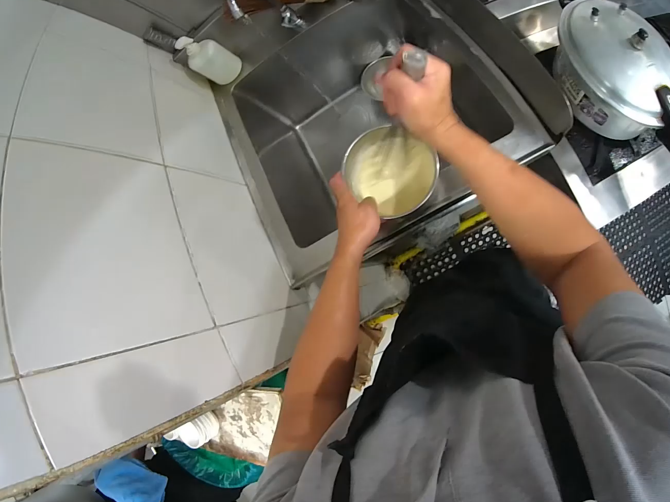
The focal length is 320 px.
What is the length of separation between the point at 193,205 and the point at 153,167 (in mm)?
102

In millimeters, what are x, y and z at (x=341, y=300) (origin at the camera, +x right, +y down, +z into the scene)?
(9, 71, 457)

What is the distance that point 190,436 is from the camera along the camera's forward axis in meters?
0.570

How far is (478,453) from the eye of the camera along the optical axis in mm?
163

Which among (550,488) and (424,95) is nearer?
(550,488)

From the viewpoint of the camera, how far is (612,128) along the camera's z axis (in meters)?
0.362

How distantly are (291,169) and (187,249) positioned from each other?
1.863 ft

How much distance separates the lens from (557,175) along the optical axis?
0.493 m

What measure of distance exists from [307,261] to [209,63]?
0.544 meters

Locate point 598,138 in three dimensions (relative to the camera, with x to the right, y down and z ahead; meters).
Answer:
(0.501, -0.230, 0.425)

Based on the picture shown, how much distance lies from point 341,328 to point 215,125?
0.578m

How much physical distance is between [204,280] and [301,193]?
1.702ft

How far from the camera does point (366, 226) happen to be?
1.534 feet

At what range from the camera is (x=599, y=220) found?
450 mm

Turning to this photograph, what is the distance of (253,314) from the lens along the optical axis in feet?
1.721

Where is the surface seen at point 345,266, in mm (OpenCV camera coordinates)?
(16, 23, 465)

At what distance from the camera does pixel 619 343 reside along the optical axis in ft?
0.503

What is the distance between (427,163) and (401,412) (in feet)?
1.356

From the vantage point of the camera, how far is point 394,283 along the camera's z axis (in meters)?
1.275
